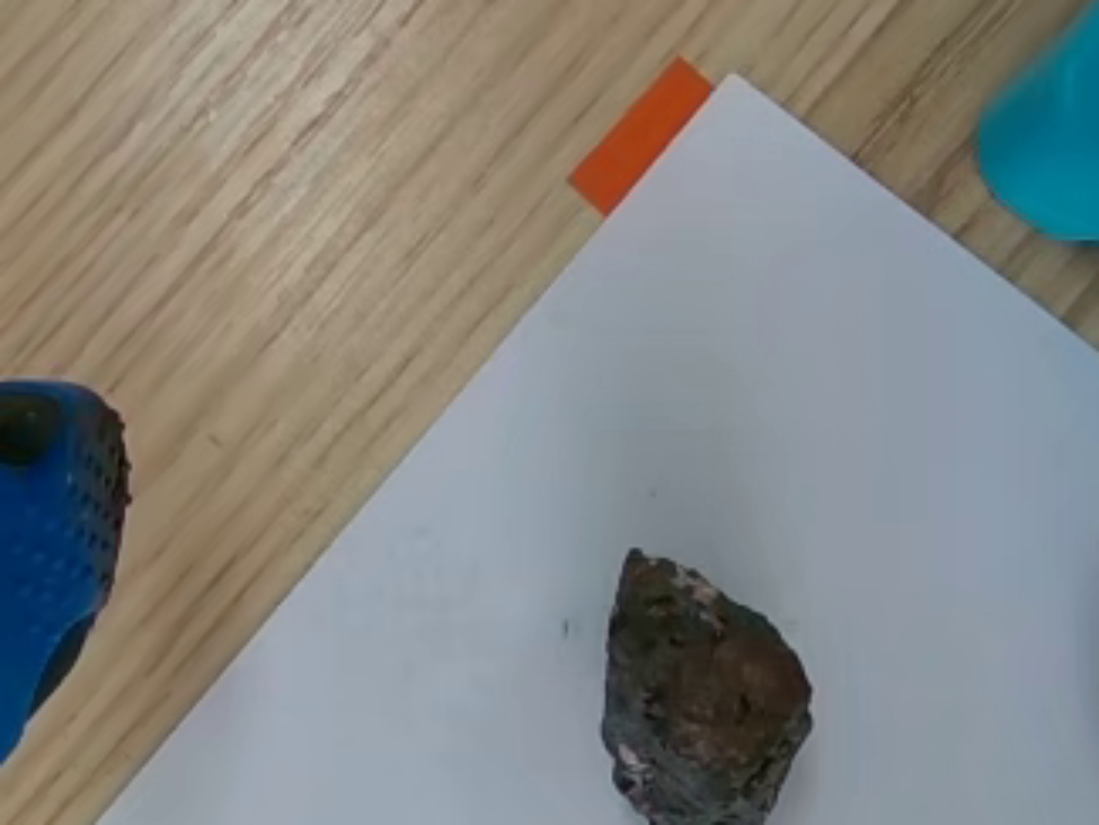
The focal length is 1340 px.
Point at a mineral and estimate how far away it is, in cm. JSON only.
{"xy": [705, 701], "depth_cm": 11.7}
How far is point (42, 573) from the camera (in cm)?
9.7
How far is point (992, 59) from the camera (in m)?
0.147
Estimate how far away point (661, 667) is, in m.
0.119
